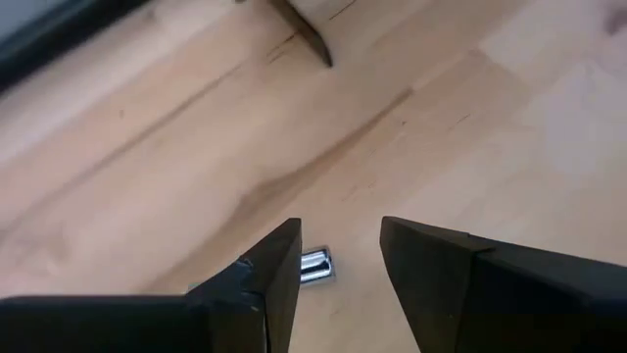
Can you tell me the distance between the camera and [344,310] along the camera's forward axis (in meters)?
0.148

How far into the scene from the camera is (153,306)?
3.5 cm

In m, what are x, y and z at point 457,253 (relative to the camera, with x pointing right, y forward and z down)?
(0.030, 0.067, 0.016)

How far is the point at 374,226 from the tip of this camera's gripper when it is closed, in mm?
54

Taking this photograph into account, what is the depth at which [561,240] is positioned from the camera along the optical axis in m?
0.146

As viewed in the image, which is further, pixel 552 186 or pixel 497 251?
pixel 552 186

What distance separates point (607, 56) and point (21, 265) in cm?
34.7

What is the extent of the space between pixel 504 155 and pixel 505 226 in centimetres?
3.7

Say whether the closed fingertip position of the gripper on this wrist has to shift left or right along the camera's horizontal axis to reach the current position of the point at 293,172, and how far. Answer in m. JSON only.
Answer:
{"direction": "left", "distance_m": 0.023}

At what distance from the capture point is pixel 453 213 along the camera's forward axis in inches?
6.15

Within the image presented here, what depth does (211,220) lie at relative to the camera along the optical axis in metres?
0.172

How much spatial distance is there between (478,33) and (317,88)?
0.334 feet

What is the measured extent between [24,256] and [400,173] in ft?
0.708

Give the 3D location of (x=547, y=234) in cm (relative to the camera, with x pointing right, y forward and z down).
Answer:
(10.8, 14.7, 2.6)

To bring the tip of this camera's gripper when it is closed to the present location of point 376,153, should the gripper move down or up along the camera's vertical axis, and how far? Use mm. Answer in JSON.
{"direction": "up", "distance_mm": 33}

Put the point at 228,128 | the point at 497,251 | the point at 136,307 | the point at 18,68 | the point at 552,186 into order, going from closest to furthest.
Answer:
the point at 136,307, the point at 497,251, the point at 552,186, the point at 228,128, the point at 18,68

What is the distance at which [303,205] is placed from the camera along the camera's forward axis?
0.551 feet

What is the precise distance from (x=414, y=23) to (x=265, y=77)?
0.325 ft

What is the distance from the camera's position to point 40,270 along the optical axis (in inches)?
6.90

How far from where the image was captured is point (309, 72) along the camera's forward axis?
0.195 meters

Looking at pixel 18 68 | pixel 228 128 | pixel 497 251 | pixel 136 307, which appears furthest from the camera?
pixel 18 68

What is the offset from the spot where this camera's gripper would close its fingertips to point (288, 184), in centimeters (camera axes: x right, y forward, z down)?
(-2.5, 6.3, -1.6)

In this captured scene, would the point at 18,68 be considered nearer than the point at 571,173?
No

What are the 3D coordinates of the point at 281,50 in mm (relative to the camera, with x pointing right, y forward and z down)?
(-22, 204, -83)

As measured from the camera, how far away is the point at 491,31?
18.8cm

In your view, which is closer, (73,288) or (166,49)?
(73,288)

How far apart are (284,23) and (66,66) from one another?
0.527 feet
